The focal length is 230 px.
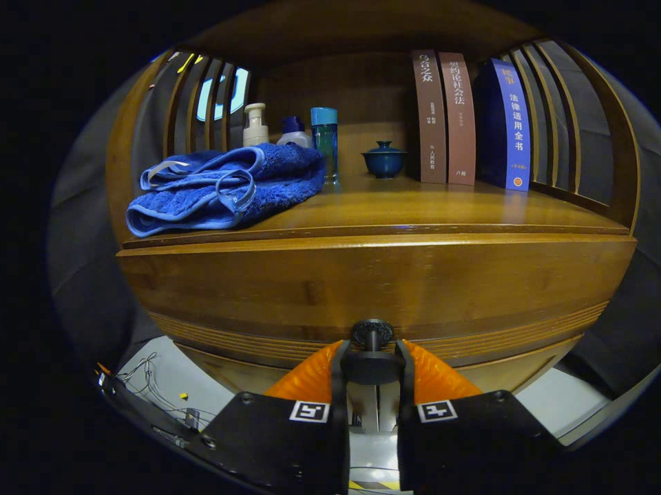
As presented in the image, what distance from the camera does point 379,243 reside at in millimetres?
106

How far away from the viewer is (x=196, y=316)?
15.5 cm

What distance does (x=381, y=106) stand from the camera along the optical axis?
35.7 centimetres

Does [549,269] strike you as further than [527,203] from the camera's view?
No

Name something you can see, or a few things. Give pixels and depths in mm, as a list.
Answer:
- blue towel (226, 184): 138 mm
- lidded cup (384, 159): 300 mm
- round drawer knob (372, 335): 121 mm
- countertop (412, 206): 147 mm

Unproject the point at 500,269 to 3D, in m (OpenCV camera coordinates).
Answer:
(0.091, 0.013, 0.096)

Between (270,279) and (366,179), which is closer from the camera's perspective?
(270,279)

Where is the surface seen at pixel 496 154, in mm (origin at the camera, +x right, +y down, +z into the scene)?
(232, -166, 238)

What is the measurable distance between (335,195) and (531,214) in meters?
0.174

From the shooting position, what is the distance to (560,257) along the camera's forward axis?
8.3 centimetres

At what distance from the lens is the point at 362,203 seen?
0.169 meters

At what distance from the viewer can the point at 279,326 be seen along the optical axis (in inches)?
5.46

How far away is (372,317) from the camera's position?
4.86 inches

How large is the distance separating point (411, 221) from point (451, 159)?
215mm

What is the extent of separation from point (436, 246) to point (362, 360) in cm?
7.4

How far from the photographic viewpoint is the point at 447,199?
6.54 inches

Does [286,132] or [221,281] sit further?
[286,132]

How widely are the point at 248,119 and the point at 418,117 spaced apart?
26.4 centimetres
